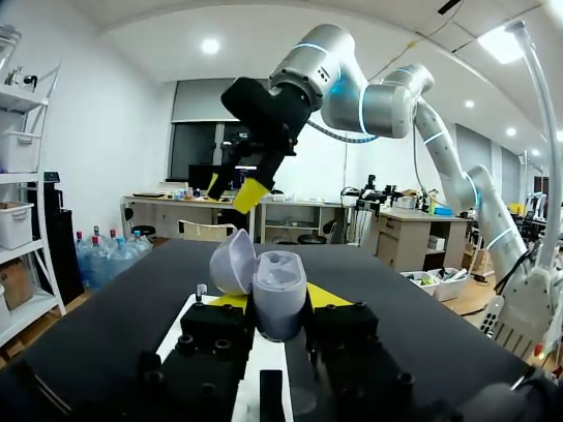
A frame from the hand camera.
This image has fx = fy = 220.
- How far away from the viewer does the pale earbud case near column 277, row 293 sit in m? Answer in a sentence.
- I'd estimate 0.09 m.
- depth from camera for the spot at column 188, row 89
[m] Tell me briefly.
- Somewhere near 2.69 m.
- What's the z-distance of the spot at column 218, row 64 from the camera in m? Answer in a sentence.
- It's about 2.25 m away.
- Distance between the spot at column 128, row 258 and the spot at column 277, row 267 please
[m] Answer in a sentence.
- It's about 1.71 m.
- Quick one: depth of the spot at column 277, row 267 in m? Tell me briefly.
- About 0.11 m.
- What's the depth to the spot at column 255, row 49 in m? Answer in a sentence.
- That's 1.93 m.
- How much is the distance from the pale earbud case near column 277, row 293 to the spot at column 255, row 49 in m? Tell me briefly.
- 2.61 m or so.
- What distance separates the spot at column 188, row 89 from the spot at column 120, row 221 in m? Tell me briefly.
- Around 2.12 m.
